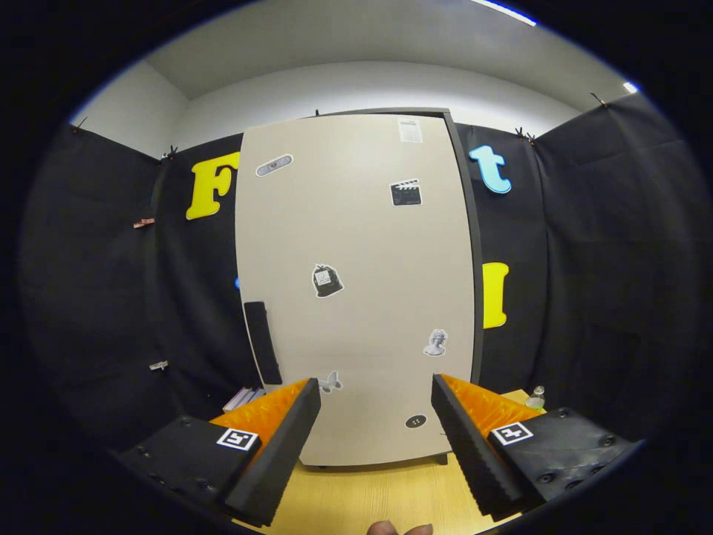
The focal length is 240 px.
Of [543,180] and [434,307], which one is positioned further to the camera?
[543,180]

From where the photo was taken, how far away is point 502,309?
911 mm

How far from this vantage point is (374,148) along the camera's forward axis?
13.03 inches

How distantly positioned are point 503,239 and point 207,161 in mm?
1340

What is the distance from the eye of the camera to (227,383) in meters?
0.85

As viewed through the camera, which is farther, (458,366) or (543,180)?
(543,180)

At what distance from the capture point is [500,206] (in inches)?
35.54

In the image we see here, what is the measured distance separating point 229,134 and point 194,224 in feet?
1.76

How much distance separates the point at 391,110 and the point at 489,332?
1008 millimetres

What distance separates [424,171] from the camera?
0.34m

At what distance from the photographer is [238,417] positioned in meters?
0.09

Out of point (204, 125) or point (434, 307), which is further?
point (204, 125)

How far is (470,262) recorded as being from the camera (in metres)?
0.34

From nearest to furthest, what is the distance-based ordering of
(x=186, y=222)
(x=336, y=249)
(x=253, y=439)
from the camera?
(x=253, y=439) → (x=336, y=249) → (x=186, y=222)

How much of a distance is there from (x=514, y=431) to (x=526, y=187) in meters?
1.23

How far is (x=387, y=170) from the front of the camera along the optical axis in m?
0.33

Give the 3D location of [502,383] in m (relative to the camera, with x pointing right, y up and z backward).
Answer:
(0.721, -0.664, -0.924)

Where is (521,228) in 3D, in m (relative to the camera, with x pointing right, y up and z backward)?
(0.733, 0.212, -0.903)

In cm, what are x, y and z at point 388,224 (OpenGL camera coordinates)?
(4.3, 7.0, -33.3)

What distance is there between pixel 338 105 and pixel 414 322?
1.15 meters

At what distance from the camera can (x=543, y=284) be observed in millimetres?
903

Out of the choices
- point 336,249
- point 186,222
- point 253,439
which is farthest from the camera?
point 186,222

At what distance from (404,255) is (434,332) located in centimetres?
13.8
